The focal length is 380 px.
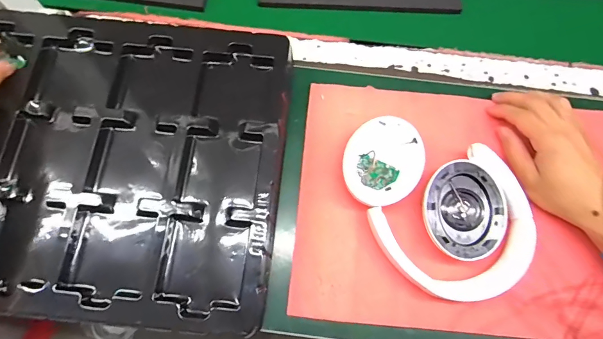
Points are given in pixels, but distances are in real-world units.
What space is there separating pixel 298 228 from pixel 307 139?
0.330ft

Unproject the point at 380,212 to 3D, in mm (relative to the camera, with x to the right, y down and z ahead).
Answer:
(78, 42, 373)

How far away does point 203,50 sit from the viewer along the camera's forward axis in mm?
404

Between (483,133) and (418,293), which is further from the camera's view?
(483,133)

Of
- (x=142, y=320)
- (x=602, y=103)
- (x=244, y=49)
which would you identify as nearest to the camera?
(x=142, y=320)

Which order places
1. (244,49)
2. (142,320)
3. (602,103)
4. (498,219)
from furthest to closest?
(602,103) > (244,49) > (498,219) > (142,320)

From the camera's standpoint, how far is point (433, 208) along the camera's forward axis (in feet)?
1.208

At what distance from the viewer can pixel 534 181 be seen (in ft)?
1.255

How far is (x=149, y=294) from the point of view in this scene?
33.3 centimetres

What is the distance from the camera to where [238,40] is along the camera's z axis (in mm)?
406

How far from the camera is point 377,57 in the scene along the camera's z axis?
0.460 metres

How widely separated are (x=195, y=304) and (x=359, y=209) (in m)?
0.185

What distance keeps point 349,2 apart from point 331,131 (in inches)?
6.82

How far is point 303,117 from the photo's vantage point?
1.426 feet

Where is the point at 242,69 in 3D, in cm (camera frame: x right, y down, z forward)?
(-6.6, -11.1, 41.9)

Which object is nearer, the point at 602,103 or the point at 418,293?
the point at 418,293

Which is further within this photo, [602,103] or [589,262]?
[602,103]

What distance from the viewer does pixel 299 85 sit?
17.39 inches

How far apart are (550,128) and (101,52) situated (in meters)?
0.487

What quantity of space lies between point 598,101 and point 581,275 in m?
0.211

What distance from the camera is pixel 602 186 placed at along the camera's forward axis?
0.362 metres

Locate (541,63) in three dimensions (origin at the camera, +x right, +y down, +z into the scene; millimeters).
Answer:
(292, -129, 459)

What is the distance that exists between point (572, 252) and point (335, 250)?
0.793 ft
